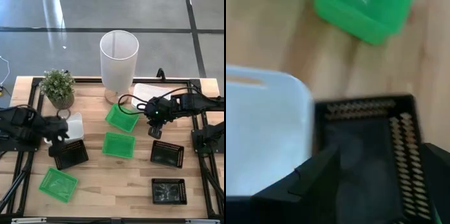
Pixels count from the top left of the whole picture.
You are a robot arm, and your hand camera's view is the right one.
The white plastic tray at (228, 129) sideways from the fingers: how far? 158 millimeters left
